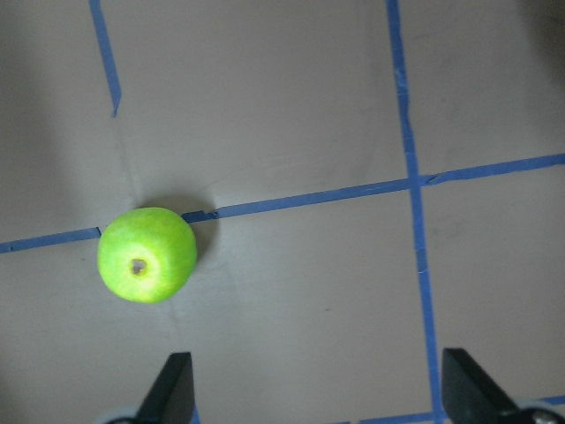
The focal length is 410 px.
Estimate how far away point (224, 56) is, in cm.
34.0
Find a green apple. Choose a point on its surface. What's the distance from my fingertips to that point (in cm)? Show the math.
Where the fingertips would meet: at (314, 361), depth ≈ 16.0 cm
Green apple: at (147, 245), depth ≈ 31.9 cm
Ahead = object depth − fingertip depth = 31.9 − 16.0 = 15.9 cm
Right of the fingertips ≈ -11.8 cm
Down from the fingertips ≈ -3.3 cm
Distance = √(ahead² + right² + down²) = √(15.9² + (-11.8)² + (-3.3)²) = 20.1 cm
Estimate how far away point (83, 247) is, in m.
0.385
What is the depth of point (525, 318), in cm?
38.5
